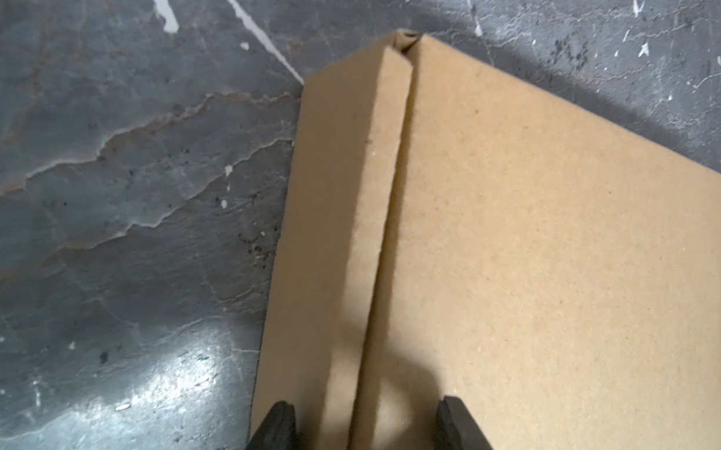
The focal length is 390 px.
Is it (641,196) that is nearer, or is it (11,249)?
(11,249)

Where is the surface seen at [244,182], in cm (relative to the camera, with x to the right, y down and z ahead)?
(-3.6, -1.3, 12.3)

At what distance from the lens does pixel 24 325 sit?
10.2 cm

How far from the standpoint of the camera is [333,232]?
0.310ft

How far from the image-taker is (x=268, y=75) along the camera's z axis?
0.398ft

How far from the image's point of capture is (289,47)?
0.123m

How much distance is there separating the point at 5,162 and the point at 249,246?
2.47 inches

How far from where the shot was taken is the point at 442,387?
9.7 cm

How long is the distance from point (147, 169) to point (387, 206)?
6.9 centimetres

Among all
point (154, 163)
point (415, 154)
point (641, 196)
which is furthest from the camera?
point (641, 196)

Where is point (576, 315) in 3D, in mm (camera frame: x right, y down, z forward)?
(68, 26, 125)

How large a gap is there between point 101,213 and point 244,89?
2.00 inches

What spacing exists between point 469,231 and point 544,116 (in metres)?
0.040

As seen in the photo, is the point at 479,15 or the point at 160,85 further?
the point at 479,15

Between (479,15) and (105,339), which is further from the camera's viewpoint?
(479,15)

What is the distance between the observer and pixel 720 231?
181 mm

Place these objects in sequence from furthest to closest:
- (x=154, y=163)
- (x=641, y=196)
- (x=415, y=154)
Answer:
(x=641, y=196)
(x=154, y=163)
(x=415, y=154)

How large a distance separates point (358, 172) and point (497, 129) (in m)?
0.040

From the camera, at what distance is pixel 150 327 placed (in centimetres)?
11.7

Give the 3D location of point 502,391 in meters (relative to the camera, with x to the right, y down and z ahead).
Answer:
(0.039, 0.042, 0.108)

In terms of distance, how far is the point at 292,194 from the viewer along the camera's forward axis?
0.401 feet

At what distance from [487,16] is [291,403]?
0.155 meters

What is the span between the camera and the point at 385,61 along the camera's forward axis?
87mm
